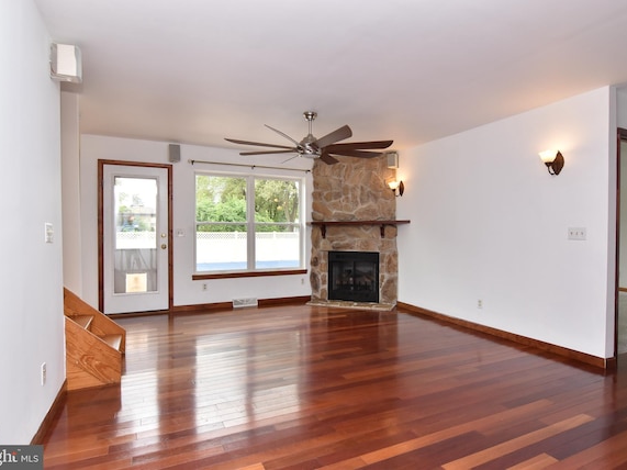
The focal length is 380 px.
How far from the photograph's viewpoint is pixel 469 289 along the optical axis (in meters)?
4.82

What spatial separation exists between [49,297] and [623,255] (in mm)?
8832

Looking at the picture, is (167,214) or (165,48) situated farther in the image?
(167,214)

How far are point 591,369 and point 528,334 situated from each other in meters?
0.76

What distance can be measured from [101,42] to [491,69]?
2.89m

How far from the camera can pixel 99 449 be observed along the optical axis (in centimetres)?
211

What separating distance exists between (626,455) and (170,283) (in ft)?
17.2

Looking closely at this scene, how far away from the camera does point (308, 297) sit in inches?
257

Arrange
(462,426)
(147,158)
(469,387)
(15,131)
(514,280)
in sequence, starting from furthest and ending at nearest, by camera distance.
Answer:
1. (147,158)
2. (514,280)
3. (469,387)
4. (462,426)
5. (15,131)

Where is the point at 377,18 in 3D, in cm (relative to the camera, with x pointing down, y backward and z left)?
(-131, -230, -39)

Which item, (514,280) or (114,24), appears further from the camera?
(514,280)

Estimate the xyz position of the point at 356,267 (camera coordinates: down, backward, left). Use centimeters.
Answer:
(54, -637, -72)

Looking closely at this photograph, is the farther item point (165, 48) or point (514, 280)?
point (514, 280)

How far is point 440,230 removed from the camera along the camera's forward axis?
208 inches

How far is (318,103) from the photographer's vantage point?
380 centimetres

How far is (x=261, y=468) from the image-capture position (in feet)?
6.34

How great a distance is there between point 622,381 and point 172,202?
5.50 m

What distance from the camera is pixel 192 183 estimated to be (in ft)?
18.9

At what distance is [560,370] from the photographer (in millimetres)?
3274

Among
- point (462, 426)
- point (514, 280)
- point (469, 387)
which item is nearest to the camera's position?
point (462, 426)

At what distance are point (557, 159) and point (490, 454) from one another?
2919mm

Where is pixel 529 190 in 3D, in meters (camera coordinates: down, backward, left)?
(-0.48, -4.05, -2.32)

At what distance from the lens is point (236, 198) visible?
6.13m
